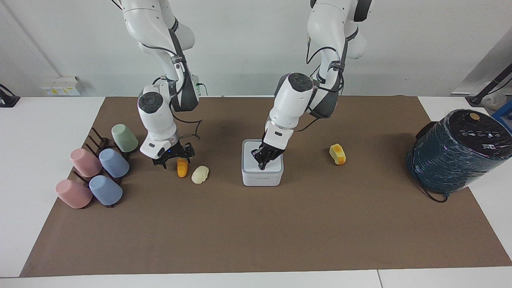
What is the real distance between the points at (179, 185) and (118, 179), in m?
0.229
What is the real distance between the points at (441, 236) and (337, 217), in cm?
36.1
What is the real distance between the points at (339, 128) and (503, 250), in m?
0.699
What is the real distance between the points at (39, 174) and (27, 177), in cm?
4.3
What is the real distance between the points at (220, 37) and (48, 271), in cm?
148.1
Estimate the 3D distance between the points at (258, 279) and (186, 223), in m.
0.305
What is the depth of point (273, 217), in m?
0.884
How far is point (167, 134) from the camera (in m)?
0.765
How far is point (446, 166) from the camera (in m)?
0.850
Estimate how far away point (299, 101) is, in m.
0.629
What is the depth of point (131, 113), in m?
1.154
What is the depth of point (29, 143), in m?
1.045
